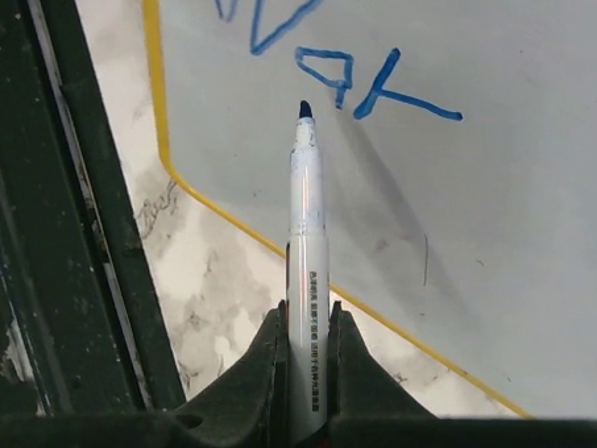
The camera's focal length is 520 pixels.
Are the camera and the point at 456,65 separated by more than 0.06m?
Yes.
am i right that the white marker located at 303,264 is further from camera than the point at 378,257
No.
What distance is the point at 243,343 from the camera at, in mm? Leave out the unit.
290
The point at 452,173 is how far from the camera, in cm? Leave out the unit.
14.7
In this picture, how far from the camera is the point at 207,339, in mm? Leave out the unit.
295
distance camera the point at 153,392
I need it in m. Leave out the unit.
0.315
